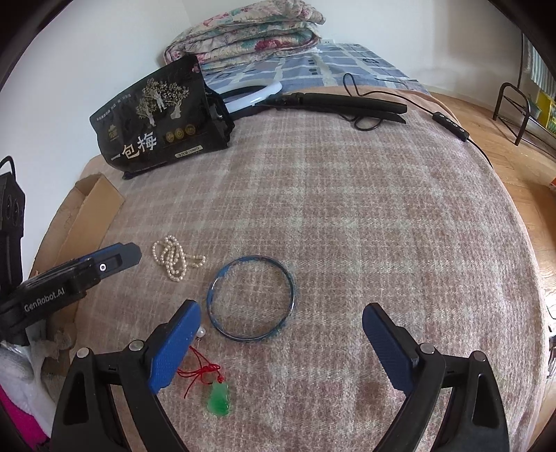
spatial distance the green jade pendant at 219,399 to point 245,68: 38.6 inches
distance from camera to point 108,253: 4.9 inches
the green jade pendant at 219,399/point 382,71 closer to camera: the green jade pendant at 219,399
